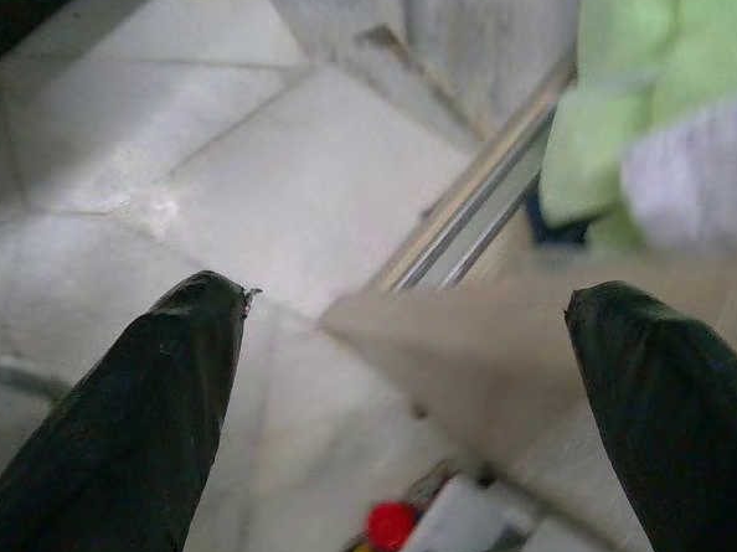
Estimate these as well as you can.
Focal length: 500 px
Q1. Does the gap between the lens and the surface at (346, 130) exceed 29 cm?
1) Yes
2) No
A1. 1) Yes

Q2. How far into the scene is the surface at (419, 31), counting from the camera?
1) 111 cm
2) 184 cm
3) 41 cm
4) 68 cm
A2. 4) 68 cm

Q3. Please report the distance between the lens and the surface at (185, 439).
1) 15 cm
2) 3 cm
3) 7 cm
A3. 3) 7 cm

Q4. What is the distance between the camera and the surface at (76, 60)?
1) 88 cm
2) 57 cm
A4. 2) 57 cm

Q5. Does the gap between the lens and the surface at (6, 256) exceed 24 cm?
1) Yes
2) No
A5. 1) Yes

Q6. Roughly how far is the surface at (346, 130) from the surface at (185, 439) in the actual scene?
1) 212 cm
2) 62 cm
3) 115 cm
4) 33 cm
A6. 2) 62 cm

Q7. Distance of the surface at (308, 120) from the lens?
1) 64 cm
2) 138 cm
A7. 1) 64 cm

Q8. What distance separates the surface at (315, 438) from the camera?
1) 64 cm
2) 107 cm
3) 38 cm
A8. 1) 64 cm

